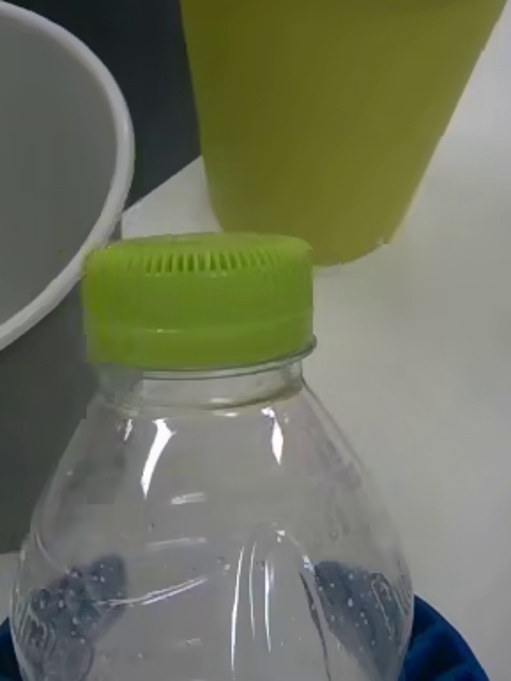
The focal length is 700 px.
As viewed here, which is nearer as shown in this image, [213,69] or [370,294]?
[213,69]

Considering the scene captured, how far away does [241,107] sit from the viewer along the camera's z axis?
407mm

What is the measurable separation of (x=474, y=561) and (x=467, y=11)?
294 mm

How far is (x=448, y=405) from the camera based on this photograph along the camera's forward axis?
1.506 feet

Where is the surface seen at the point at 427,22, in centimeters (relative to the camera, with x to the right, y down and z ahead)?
(8.1, -15.0, 33.6)

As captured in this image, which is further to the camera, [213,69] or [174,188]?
[174,188]

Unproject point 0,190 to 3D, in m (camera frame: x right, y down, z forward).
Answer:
(-0.134, -0.079, 0.361)

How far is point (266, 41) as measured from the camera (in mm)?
354

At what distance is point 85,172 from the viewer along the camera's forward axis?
12.39 inches

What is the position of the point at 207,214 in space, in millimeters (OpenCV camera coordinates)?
(-37, -97, 541)

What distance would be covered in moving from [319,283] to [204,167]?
0.408ft

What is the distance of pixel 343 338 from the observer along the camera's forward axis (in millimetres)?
484

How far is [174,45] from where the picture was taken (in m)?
1.79

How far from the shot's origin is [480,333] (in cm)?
49.2

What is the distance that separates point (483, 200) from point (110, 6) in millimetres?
1639

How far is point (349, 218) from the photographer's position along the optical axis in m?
0.47

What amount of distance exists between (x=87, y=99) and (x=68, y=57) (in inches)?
0.74

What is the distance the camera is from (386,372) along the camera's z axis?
18.55 inches

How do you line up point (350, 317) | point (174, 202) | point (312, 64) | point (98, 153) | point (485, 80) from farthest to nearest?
point (485, 80) → point (174, 202) → point (350, 317) → point (312, 64) → point (98, 153)

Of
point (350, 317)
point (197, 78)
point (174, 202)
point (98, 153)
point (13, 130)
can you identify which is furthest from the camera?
point (174, 202)

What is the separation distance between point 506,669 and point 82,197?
332 millimetres

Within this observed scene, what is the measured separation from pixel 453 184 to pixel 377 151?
0.584 ft

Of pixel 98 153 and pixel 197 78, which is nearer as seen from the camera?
pixel 98 153
